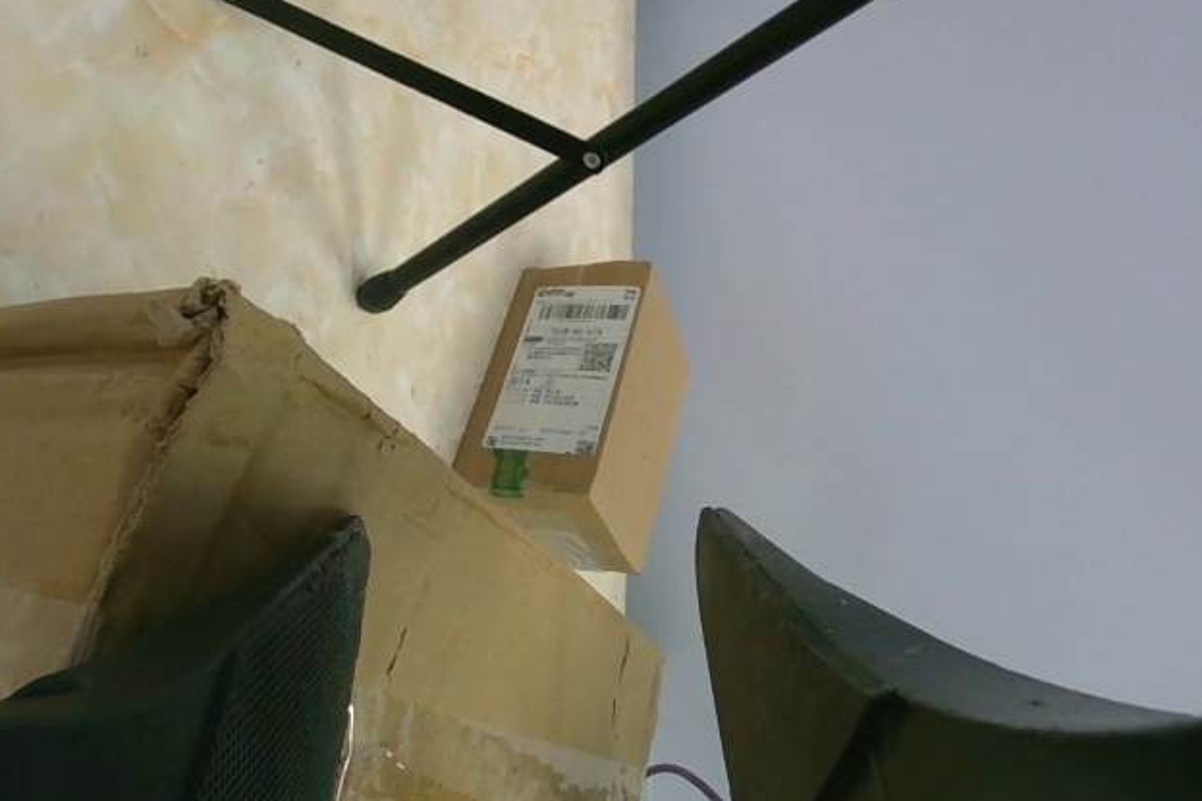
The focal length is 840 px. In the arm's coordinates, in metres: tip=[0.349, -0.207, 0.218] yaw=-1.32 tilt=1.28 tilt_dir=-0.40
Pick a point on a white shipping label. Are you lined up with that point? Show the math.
White shipping label: pixel (577, 323)
Spot straight below the gripper: (420, 520)
Offset right in the picture ≈ 0.373 m
Offset up in the picture ≈ 0.081 m
Picture right, in the arm's axes = (cos(yaw), sin(yaw)) = (cos(-1.32), sin(-1.32)) = (0.248, -0.969)
Picture up, in the arm's axes = (-sin(yaw), cos(yaw)) = (0.969, 0.248)
Move = offset right × picture right + offset up × picture up = 0.373 × (0.248, -0.969) + 0.081 × (0.969, 0.248) = (0.171, -0.341) m
Goal = tip + move = (0.349, -0.207) + (0.171, -0.341) = (0.520, -0.548) m
Distance to move = √(0.171² + (-0.341)²) = 0.381 m
Lined up (within 0.02 m)? 0.381 ≥ 0.02, so no
